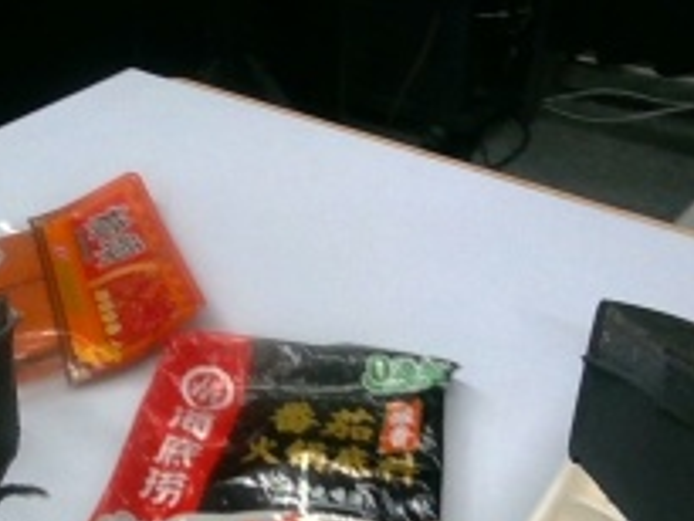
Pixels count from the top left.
Q: The white table seen at 384,241 and point 208,21: which one is nearer to the camera?
A: The white table seen at 384,241
Q: Is point 28,350 nearer the camera than point 519,38 is? Yes or no?
A: Yes
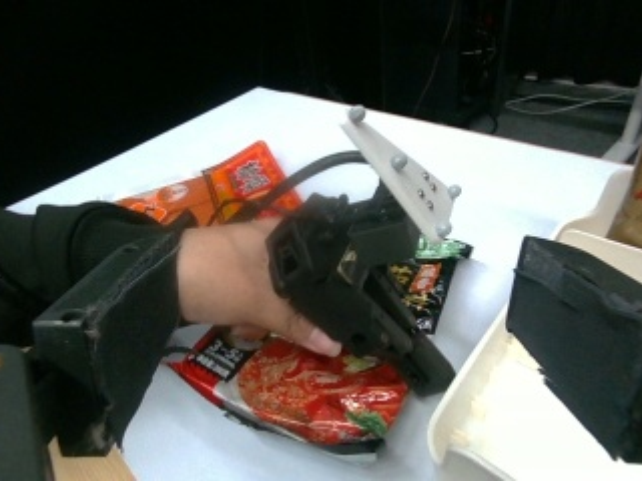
Q: The red noodle packet seen at 317,387 and point 59,347: which one is nearer to the camera?
A: Point 59,347
Q: Is point 530,51 nearer the camera than point 3,49 is? Yes or no?
A: No
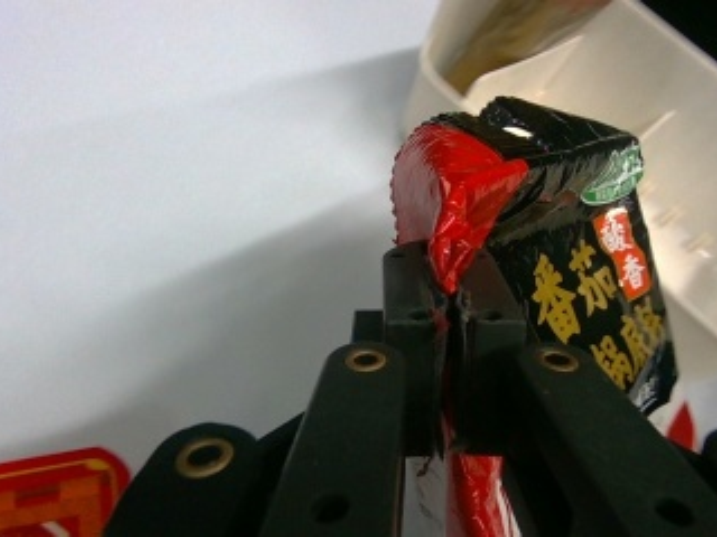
Q: The packet seen at 574,258 and point 538,388: which one is nearer to the camera?
A: Point 538,388
Q: Is point 128,338 nearer the camera than point 220,262 is? Yes or no?
A: Yes
